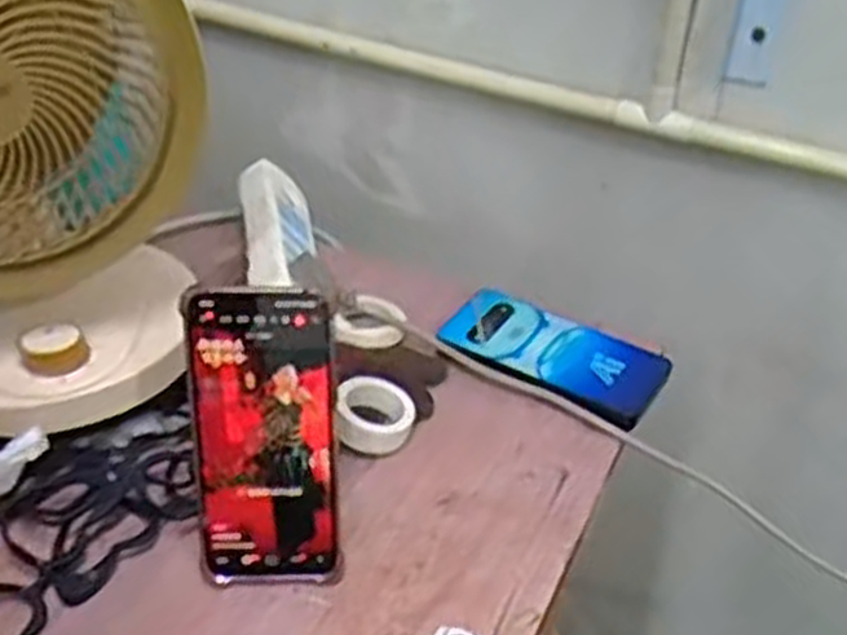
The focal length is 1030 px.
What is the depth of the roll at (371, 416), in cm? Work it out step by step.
Edge pixels: (375, 376), (375, 457)
True size ≈ 5.3 cm
Size in pixels = 457 - 376 = 81 px
Depth = focal length * true size / size in pixels = 1030 * 5.3 / 81 = 67.4 cm
